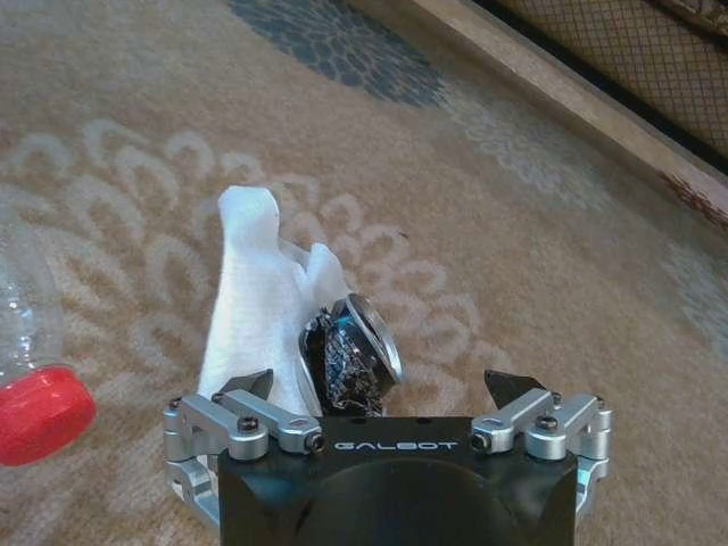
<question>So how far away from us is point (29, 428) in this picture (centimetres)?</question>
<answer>Approximately 14.6 centimetres.</answer>
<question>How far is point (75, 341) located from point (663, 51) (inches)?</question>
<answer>Approximately 66.8 inches.</answer>
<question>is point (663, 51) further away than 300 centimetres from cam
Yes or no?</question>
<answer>No.</answer>
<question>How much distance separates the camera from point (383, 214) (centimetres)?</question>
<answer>Approximately 40.0 centimetres.</answer>
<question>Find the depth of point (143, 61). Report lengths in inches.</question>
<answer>Approximately 15.6 inches.</answer>
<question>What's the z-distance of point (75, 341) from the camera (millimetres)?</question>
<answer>Approximately 210 millimetres.</answer>
